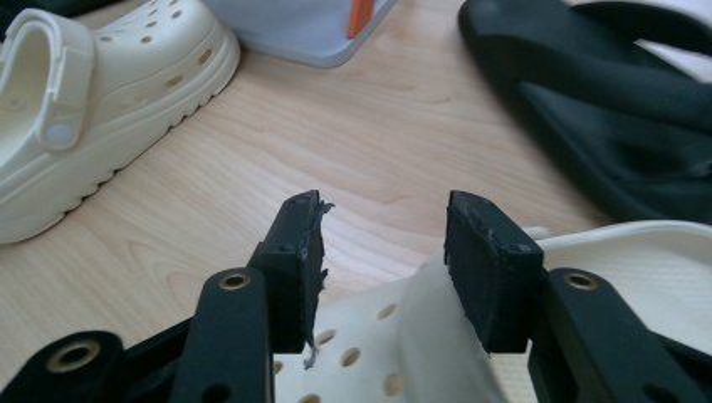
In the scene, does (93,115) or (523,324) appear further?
(93,115)

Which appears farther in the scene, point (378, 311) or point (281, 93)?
point (281, 93)

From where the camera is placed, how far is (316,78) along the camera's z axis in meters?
0.33

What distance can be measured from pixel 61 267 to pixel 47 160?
7.7cm

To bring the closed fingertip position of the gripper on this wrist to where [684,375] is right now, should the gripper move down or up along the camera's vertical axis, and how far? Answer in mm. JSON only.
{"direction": "down", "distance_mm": 17}

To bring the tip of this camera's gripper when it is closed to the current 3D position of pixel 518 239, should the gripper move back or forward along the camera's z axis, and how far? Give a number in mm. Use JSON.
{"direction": "back", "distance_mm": 36}

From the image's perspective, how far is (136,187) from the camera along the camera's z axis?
28.8cm

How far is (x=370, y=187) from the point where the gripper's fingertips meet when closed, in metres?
0.14

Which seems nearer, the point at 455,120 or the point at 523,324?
the point at 523,324

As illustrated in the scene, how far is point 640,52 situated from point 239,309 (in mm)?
340

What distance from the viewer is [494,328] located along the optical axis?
0.08m

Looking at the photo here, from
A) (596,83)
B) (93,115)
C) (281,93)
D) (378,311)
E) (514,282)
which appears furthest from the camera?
(281,93)

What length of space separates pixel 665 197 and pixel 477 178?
0.10 meters

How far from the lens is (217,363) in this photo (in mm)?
51

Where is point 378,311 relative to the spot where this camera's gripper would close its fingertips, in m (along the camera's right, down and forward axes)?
(0.004, 0.054, 0.088)

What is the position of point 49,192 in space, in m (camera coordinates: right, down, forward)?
(-0.222, -0.006, 0.263)

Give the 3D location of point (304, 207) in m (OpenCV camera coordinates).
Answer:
(-0.013, 0.002, 0.094)

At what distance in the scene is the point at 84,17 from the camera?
45.8 centimetres

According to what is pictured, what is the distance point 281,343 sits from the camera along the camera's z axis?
7.6cm

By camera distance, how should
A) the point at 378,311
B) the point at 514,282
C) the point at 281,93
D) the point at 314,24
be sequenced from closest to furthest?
the point at 514,282 < the point at 378,311 < the point at 281,93 < the point at 314,24

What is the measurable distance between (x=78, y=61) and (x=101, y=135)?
5.6cm

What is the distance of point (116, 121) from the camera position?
0.28m

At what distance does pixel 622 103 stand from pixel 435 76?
0.450ft

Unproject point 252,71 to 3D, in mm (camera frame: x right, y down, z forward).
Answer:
(-98, -124, 347)

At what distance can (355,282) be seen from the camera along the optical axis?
0.723ft

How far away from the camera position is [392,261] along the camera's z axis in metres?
0.22

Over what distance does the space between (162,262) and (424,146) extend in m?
0.20
